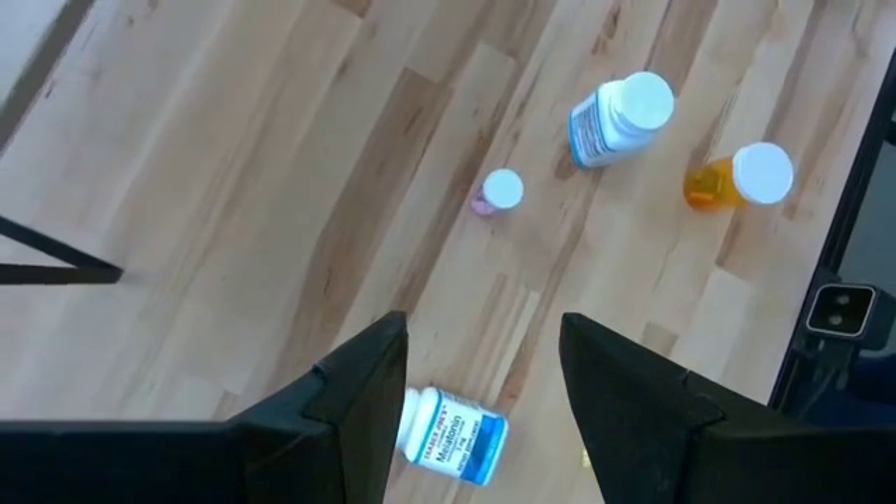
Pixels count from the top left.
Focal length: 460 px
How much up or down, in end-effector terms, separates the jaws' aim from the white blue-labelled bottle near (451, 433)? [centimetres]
down by 16.4
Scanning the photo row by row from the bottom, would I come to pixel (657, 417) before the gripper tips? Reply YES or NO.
YES.
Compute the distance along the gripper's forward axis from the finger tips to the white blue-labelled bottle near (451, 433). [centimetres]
15.3
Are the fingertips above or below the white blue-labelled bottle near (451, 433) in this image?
Above.
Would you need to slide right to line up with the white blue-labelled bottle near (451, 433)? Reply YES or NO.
NO.
